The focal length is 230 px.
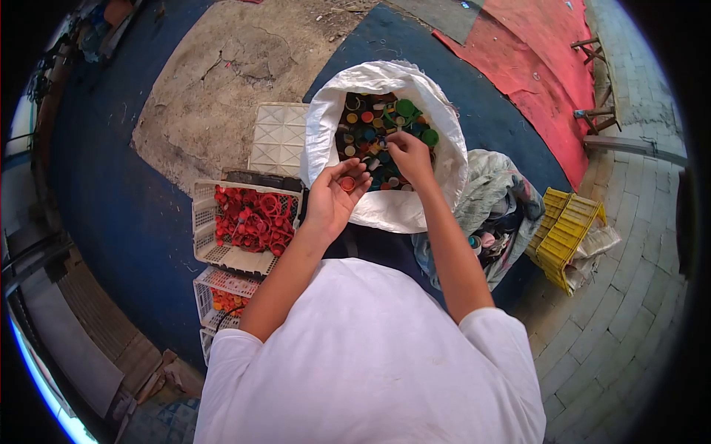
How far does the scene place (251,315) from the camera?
342mm

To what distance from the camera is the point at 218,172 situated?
1.306 meters

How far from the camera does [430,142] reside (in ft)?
2.032

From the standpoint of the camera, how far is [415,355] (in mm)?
214

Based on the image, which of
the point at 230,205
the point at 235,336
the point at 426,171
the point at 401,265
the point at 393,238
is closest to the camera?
the point at 235,336

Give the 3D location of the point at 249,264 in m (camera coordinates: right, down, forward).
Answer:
(-0.424, 0.179, 0.899)

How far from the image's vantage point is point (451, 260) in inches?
14.15

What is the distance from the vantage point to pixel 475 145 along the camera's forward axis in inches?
49.24

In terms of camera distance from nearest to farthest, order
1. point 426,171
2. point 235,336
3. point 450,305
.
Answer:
point 235,336 → point 450,305 → point 426,171

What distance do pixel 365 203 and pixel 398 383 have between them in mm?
366

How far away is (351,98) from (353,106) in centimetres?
2.9

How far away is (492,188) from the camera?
0.602 meters

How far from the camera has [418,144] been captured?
1.389 ft

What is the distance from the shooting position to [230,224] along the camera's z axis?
0.947 metres

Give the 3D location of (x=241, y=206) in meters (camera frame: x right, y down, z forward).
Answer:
(-0.473, -0.073, 0.927)

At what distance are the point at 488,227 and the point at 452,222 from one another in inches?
22.82

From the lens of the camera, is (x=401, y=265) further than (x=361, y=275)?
Yes

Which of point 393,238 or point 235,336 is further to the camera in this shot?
point 393,238

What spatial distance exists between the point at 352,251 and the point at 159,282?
91.89 inches

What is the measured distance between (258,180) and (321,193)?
0.669 m

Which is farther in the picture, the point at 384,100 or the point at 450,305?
the point at 384,100

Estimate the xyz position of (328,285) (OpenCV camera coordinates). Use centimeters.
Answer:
(-3.0, 9.7, 34.5)

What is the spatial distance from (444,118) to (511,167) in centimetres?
56.7
